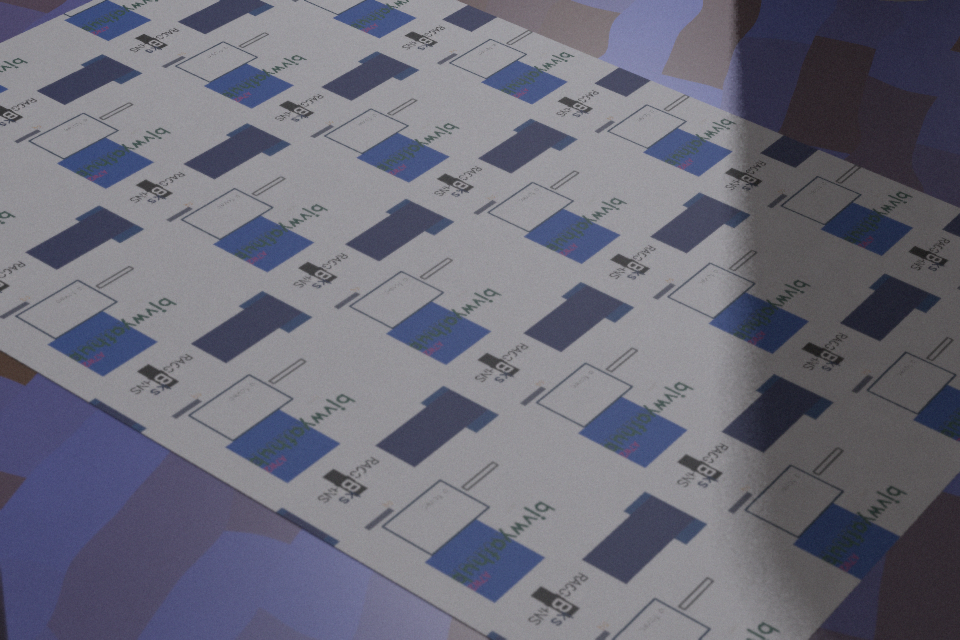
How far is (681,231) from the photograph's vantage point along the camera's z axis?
20.57 inches

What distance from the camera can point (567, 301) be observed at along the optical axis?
494 millimetres

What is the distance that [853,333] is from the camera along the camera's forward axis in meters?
0.491

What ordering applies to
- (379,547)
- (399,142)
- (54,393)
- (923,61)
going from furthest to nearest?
(923,61), (399,142), (54,393), (379,547)

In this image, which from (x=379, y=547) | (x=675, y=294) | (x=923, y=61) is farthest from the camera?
(x=923, y=61)

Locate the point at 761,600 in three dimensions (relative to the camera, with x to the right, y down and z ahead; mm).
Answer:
(58, 57, 414)

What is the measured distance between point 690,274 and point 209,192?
125mm

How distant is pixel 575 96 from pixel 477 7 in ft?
0.191

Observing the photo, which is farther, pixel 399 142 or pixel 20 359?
pixel 399 142

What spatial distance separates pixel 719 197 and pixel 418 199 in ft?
0.263

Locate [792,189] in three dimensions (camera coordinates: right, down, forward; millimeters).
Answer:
(84, -35, 542)

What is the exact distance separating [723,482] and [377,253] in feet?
0.372

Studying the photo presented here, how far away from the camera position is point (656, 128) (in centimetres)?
56.4

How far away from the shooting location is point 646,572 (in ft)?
1.373

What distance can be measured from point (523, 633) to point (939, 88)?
0.263 m

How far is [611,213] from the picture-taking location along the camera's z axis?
52.7cm

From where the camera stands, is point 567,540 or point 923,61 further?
point 923,61

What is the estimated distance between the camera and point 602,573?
0.417 meters

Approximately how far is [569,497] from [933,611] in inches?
3.13

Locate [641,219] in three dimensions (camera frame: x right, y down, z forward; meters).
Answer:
(0.042, -0.026, 0.526)

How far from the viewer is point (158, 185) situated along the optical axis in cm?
52.4

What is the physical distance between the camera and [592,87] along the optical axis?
580mm

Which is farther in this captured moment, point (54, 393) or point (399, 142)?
point (399, 142)
